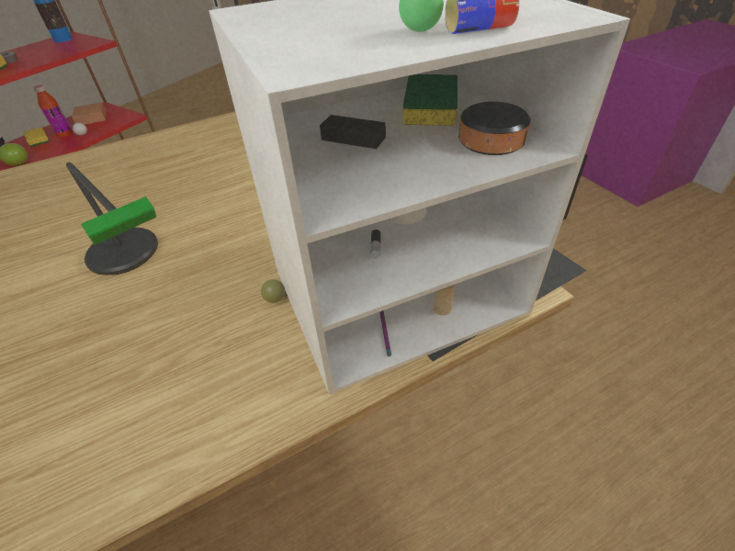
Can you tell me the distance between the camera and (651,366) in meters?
1.668

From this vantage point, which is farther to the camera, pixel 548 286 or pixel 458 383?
pixel 458 383

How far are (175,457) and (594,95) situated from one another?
689mm

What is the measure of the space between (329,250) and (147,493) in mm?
399

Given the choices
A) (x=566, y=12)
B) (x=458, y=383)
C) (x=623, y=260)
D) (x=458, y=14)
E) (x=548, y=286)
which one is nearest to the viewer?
(x=458, y=14)

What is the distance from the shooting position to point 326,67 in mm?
369

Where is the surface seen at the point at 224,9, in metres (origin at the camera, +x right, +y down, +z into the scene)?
(-0.174, -0.325, 0.529)

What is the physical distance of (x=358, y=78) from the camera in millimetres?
355

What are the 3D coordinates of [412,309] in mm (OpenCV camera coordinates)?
(78, 59, 743)

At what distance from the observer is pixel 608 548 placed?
1.248m

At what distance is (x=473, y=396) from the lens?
5.292 feet

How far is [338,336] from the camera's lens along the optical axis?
0.710 meters

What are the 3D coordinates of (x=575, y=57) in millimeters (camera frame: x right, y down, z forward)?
(235, -246, 488)

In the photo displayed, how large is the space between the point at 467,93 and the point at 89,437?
75.4 centimetres

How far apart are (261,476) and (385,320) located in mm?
1005

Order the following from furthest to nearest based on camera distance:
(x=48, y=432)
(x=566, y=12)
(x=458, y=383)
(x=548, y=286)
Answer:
(x=458, y=383)
(x=548, y=286)
(x=48, y=432)
(x=566, y=12)

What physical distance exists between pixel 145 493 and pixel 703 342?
201.3cm

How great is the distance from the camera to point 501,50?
1.286ft

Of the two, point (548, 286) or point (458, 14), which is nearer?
point (458, 14)

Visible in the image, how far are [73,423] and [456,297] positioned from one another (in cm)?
62.2

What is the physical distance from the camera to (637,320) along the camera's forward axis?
6.001ft

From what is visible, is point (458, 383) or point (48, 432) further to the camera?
point (458, 383)

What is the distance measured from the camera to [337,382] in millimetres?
648
